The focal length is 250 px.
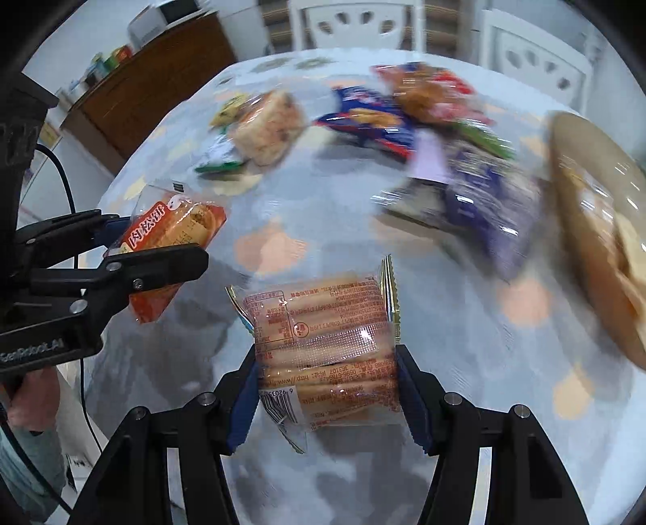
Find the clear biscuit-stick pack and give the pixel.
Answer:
(323, 347)

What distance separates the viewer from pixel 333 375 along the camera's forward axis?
0.096m

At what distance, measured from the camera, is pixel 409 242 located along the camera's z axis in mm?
163

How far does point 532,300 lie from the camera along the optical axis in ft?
0.430

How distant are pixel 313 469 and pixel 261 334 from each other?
0.308 feet

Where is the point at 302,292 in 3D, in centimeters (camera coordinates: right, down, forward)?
(-1.0, 0.3, 11.0)

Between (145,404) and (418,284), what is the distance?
0.232 m

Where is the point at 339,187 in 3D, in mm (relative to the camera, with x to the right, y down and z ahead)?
(12, -80, 189)

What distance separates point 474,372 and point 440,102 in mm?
212

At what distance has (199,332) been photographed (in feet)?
0.542

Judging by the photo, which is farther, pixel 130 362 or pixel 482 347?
pixel 130 362

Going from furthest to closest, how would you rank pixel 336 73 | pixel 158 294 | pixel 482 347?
pixel 336 73
pixel 482 347
pixel 158 294

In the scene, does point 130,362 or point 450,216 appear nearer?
point 450,216

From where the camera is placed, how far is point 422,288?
150mm

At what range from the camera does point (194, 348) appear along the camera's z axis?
6.35 inches

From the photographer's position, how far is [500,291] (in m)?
0.139

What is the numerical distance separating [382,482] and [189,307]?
18.4cm

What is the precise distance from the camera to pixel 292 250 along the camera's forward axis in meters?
0.175
